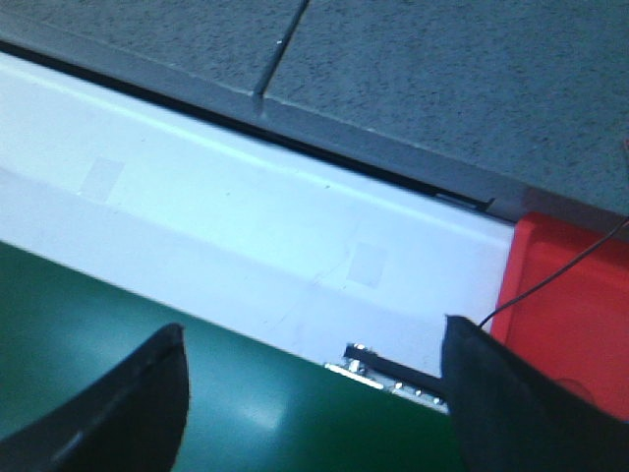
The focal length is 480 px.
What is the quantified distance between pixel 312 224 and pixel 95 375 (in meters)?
0.22

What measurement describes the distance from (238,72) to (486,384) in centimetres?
37.9

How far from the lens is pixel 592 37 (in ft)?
1.43

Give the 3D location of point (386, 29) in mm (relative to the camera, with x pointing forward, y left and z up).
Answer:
(438, -68, 176)

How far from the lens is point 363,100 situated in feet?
1.34

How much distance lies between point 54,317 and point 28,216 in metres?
0.15

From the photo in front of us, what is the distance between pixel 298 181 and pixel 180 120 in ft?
0.47

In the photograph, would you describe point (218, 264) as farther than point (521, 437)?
Yes

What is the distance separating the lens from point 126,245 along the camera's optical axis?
0.46 meters

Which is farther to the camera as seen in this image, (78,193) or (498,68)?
(78,193)

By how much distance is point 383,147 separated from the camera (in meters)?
0.41

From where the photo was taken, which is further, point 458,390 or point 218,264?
point 218,264

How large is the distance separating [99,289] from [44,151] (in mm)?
209

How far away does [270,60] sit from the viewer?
1.392 ft

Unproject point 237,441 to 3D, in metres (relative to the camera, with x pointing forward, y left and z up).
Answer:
(0.335, 0.051, -0.149)

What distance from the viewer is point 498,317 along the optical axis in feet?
1.32

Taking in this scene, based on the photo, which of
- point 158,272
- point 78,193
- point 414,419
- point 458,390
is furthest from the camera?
point 78,193

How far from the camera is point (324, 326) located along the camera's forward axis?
0.43 meters

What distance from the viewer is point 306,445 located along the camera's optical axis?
1.095ft

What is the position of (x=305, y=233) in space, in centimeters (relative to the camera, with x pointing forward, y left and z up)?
(46.5, 0.6, -0.9)

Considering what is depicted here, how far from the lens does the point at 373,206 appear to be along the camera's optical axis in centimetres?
47.5

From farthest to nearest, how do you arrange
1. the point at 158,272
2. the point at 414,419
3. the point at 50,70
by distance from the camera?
1. the point at 50,70
2. the point at 158,272
3. the point at 414,419

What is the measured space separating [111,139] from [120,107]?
39 mm
